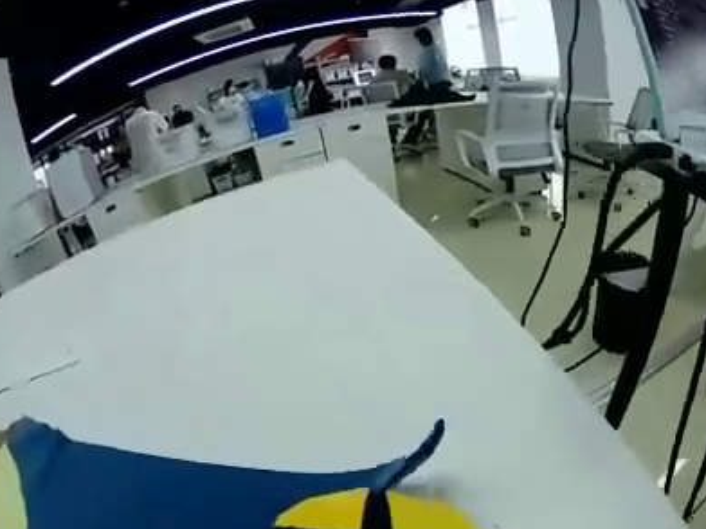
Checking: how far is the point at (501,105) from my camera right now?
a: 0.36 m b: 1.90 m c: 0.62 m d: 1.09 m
b
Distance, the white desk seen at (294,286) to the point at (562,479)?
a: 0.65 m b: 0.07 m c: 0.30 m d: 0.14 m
c
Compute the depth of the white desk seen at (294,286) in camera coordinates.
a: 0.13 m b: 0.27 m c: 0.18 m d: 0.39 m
d
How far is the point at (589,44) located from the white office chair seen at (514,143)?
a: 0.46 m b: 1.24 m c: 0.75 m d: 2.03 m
d
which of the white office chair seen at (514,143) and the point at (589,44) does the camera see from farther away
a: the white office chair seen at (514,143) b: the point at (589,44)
b
